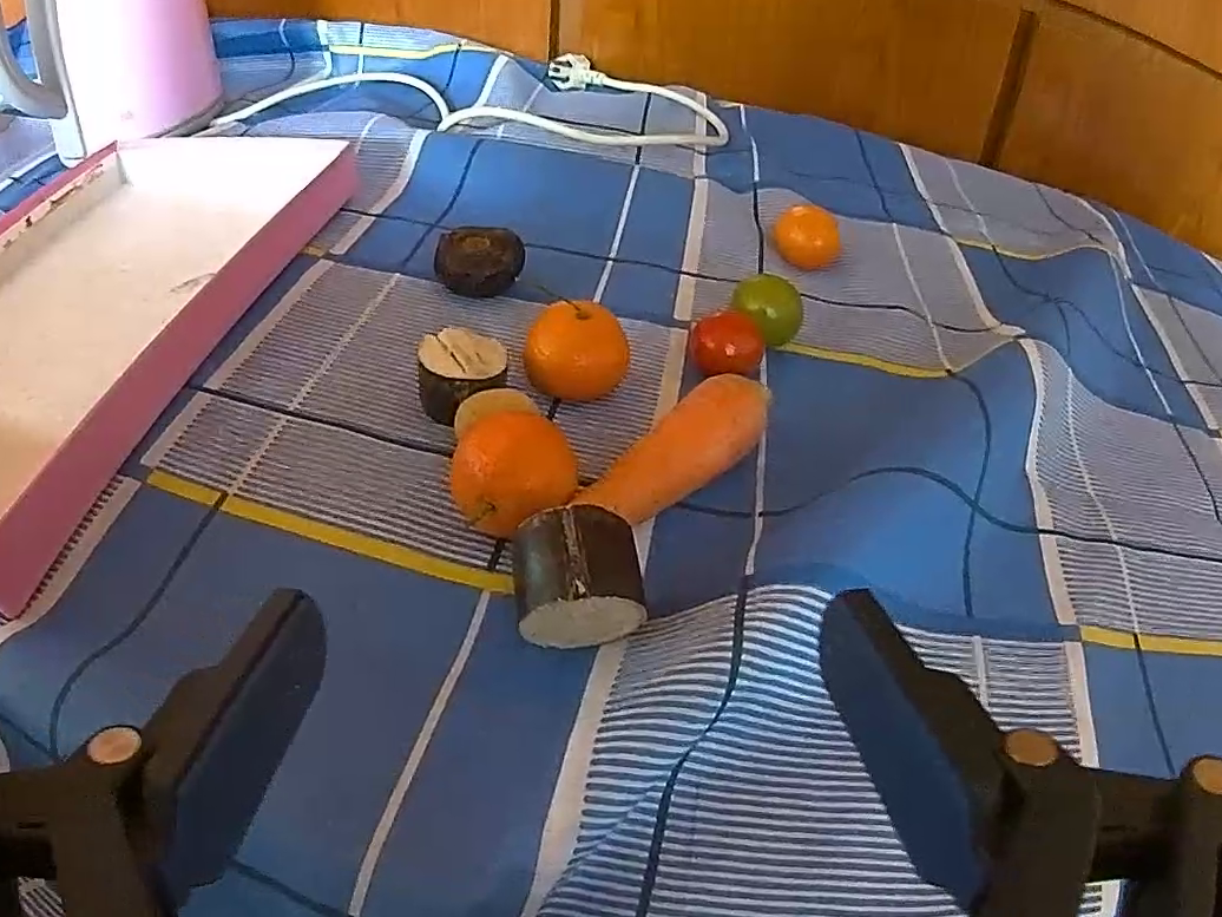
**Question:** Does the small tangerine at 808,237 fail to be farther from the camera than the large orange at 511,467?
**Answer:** no

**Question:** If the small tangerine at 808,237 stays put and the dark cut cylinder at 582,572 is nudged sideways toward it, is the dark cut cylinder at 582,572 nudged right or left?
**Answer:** right

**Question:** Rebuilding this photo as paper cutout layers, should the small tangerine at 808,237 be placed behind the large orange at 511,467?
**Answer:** yes

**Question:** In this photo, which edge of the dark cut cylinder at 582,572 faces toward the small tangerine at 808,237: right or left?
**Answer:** right

